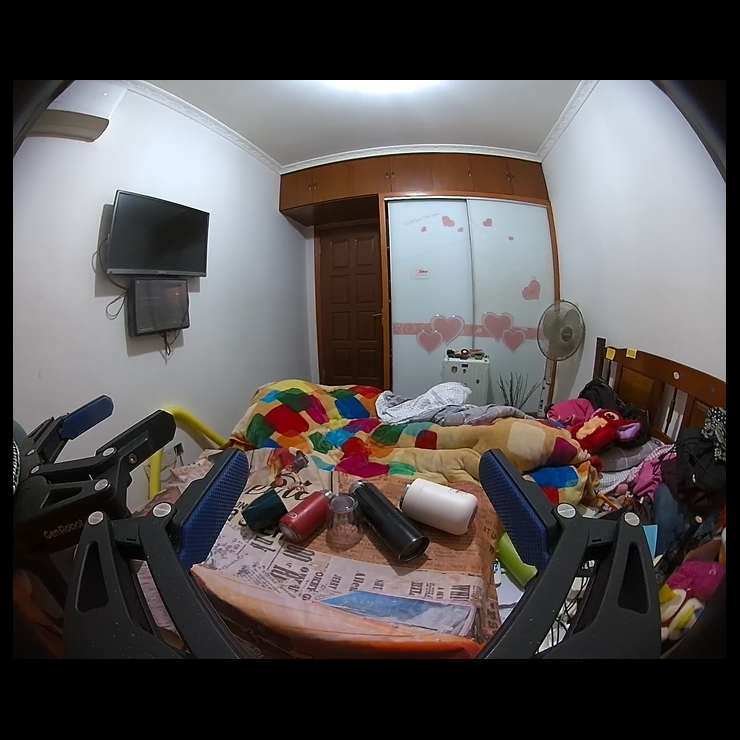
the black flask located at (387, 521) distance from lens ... 0.43 m
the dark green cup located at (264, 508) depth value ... 0.47 m
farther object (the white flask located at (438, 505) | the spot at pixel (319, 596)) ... The white flask located at (438, 505)
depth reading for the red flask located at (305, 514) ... 0.46 m
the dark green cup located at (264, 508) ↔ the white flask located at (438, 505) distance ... 0.33 m
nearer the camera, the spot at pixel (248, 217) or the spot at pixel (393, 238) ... The spot at pixel (248, 217)
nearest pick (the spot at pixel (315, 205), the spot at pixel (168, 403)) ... The spot at pixel (168, 403)
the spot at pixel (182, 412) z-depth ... 1.35 m
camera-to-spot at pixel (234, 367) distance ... 1.92 m
